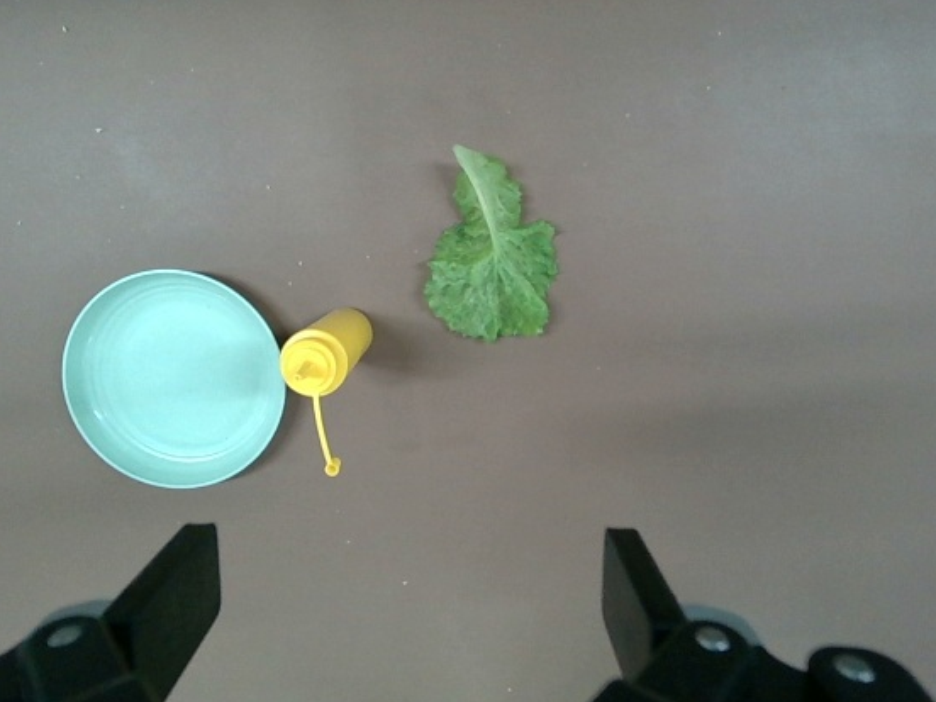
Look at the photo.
- Quick one: tapping the yellow squeeze bottle at (323, 353) to move it nearer the lettuce leaf. right or left side, as seen in the image?
- left
- Were the lettuce leaf swapped with the yellow squeeze bottle at (323, 353), would the lettuce leaf move toward the left side of the frame?
- yes
